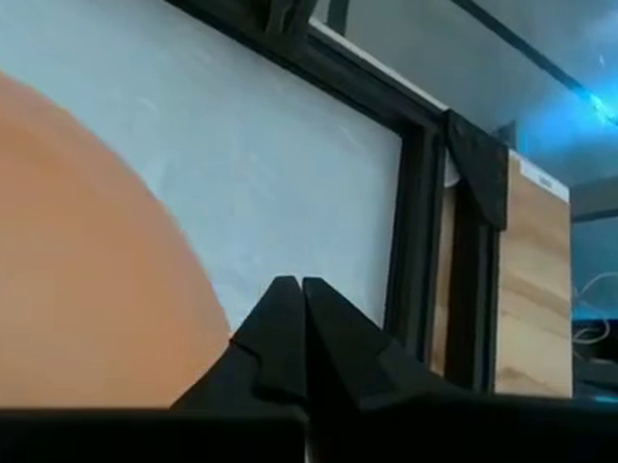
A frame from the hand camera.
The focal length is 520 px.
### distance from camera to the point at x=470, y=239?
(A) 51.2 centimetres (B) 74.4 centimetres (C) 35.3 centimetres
C

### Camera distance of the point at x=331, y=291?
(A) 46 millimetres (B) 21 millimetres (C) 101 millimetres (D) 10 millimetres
C

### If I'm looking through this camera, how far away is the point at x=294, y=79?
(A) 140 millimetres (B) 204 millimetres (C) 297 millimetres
C

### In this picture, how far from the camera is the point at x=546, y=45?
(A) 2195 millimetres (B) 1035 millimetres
A

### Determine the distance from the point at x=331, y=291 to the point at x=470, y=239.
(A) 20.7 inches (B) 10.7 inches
B

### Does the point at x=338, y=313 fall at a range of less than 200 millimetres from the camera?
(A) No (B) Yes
B

